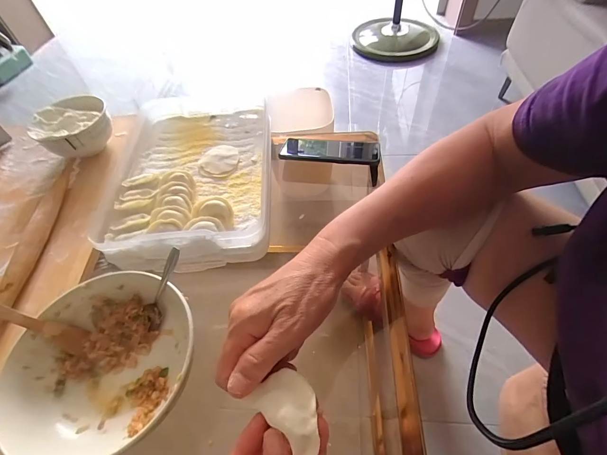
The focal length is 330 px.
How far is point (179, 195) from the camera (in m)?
0.48
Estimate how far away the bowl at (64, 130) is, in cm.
56.7
